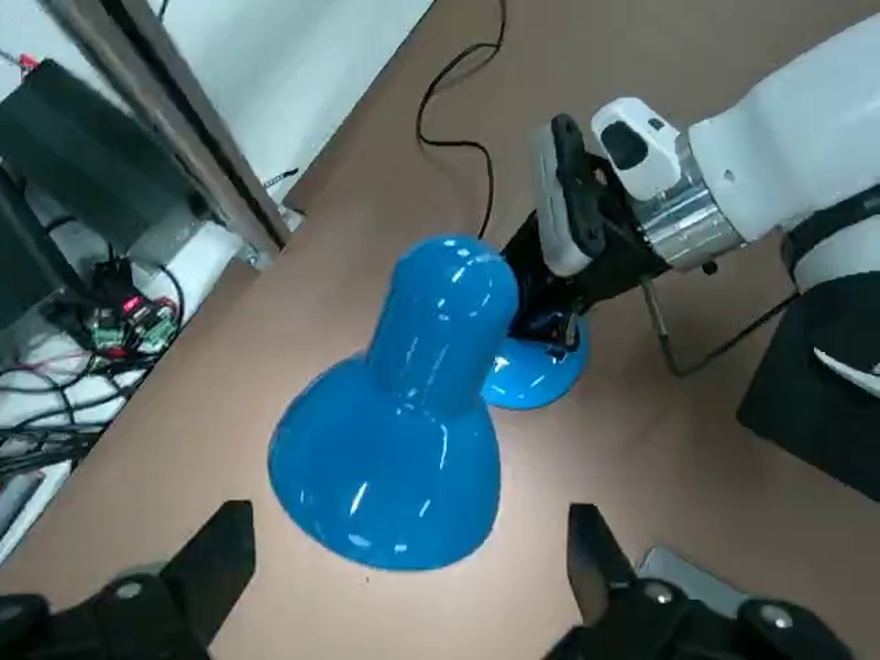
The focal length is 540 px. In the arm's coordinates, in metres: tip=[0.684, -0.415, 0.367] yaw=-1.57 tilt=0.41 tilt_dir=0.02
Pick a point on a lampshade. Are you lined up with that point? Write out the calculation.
Lampshade: at (406, 440)
Spot straight below the gripper: (425, 506)
Error right in the picture: about -0.008 m
Error up in the picture: about 0.026 m
Picture right, in the arm's axes = (cos(yaw), sin(yaw)) = (cos(-1.57), sin(-1.57)) = (0.001, -1.000)
Picture up, in the arm's axes = (-sin(yaw), cos(yaw)) = (1.000, 0.001)
Move = error right * picture right + error up * picture up = -0.008 * (0.001, -1.000) + 0.026 * (1.000, 0.001) = (0.026, 0.008) m
New position = tip + move = (0.684, -0.415) + (0.026, 0.008) = (0.710, -0.407) m
Length of the move = sqrt(0.026^2 + 0.008^2) = 0.027 m
Lined up (within 0.02 m)? 0.027 >= 0.02, so no
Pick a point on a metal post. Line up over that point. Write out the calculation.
Metal post: at (180, 124)
Spot straight below the gripper: (425, 506)
Error right in the picture: about -0.175 m
Error up in the picture: about 0.249 m
Picture right, in the arm's axes = (cos(yaw), sin(yaw)) = (cos(-1.57), sin(-1.57)) = (0.001, -1.000)
Picture up, in the arm's axes = (-sin(yaw), cos(yaw)) = (1.000, 0.001)
Move = error right * picture right + error up * picture up = -0.175 * (0.001, -1.000) + 0.249 * (1.000, 0.001) = (0.249, 0.175) m
New position = tip + move = (0.684, -0.415) + (0.249, 0.175) = (0.933, -0.240) m
Length of the move = sqrt(0.249^2 + 0.175^2) = 0.304 m
Already lined up (within 0.02 m)? 0.304 >= 0.02, so no
